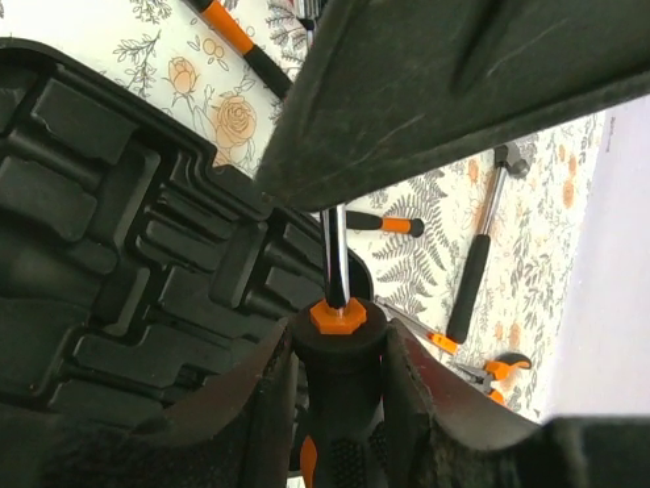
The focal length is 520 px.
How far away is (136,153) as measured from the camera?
0.827 feet

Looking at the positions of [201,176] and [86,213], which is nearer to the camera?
[86,213]

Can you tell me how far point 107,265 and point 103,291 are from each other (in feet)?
0.04

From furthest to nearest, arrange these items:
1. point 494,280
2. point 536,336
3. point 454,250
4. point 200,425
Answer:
point 536,336 → point 494,280 → point 454,250 → point 200,425

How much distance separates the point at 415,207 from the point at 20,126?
0.29m

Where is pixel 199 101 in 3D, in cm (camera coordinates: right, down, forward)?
(-6.9, -7.8, 29.0)

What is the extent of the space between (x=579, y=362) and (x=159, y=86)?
1.913ft

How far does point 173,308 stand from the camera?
252mm

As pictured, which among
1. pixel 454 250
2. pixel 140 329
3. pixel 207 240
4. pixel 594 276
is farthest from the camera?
pixel 594 276

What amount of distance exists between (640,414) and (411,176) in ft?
2.00

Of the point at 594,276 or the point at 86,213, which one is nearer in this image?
the point at 86,213

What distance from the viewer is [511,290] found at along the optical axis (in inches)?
21.70

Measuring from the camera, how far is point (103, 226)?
240 millimetres

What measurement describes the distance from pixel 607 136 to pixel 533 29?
2.570ft

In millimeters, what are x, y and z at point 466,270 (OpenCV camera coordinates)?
(133, 25, 479)

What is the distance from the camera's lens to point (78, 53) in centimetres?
24.6

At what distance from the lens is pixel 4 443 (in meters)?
0.03

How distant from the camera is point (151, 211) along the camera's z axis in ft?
0.82

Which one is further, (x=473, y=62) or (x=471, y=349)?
(x=471, y=349)

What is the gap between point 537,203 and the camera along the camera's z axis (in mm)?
592

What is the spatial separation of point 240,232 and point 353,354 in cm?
18.0

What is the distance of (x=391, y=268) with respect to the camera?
40.8 cm

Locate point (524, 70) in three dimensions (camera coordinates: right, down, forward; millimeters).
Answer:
(30, -26, 78)
